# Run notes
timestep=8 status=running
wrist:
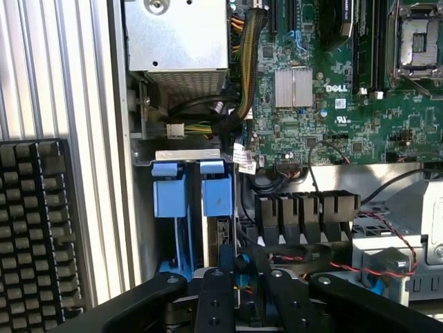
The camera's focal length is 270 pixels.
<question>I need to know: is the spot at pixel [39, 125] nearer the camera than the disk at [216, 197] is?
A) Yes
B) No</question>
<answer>B)</answer>
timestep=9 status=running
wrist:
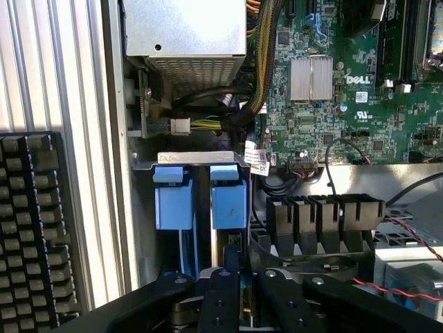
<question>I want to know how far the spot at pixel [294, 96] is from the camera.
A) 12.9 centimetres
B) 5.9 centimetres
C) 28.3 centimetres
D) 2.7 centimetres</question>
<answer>C)</answer>
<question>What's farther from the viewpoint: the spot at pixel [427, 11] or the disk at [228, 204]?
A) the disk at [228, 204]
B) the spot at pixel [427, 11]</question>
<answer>B)</answer>
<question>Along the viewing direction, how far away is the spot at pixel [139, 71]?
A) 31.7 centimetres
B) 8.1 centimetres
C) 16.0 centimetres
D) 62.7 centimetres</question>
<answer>C)</answer>
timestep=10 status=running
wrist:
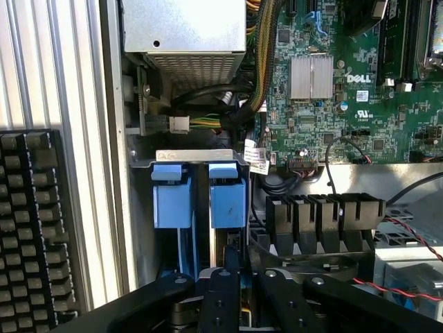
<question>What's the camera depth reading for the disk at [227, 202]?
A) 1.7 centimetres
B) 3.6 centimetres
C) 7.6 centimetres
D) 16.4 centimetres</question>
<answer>D)</answer>
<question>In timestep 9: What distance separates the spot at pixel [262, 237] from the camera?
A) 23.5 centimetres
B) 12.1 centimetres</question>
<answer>A)</answer>
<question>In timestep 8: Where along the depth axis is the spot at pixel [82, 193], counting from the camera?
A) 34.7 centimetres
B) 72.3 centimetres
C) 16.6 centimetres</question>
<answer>A)</answer>
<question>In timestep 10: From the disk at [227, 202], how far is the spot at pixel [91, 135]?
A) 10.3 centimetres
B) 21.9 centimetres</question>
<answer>B)</answer>
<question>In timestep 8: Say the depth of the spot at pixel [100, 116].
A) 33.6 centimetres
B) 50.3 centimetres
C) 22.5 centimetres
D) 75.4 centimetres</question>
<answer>A)</answer>
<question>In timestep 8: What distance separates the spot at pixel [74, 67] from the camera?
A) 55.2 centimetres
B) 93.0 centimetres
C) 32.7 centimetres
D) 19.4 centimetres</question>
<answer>C)</answer>
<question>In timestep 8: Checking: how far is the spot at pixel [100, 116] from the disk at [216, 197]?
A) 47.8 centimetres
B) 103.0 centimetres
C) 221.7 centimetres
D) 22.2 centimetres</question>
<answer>D)</answer>
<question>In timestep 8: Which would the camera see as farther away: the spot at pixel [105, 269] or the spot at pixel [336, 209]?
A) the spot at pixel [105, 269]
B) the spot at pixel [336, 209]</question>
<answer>A)</answer>
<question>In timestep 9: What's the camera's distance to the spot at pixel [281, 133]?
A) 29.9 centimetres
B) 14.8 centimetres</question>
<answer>A)</answer>
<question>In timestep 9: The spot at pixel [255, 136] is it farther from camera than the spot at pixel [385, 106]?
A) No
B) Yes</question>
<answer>A)</answer>
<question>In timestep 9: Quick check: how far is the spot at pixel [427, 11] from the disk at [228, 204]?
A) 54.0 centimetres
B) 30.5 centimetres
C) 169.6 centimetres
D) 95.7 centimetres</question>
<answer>B)</answer>
